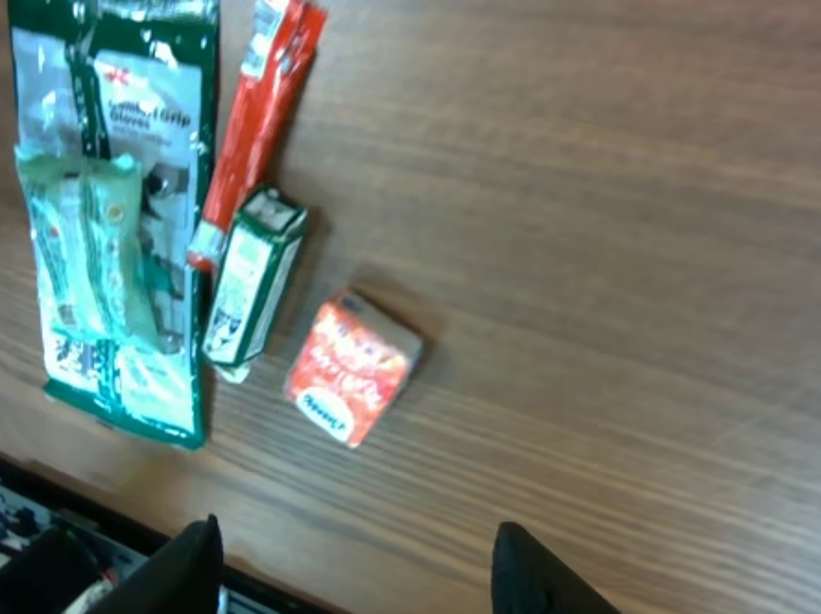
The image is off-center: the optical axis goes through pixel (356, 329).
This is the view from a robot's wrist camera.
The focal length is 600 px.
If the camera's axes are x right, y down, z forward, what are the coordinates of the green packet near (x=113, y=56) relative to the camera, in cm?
(-12.7, -14.4, 31.1)
